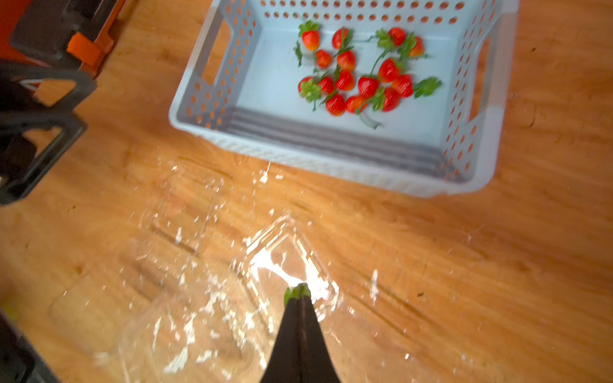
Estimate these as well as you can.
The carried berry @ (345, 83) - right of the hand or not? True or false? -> true
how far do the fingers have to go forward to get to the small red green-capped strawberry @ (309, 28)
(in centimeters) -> 29.0 cm
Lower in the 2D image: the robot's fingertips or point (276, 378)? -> point (276, 378)
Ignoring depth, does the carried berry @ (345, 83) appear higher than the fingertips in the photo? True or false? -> true
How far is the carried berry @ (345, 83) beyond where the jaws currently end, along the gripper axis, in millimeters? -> 235 mm
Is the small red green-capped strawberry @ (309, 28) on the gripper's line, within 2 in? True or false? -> false
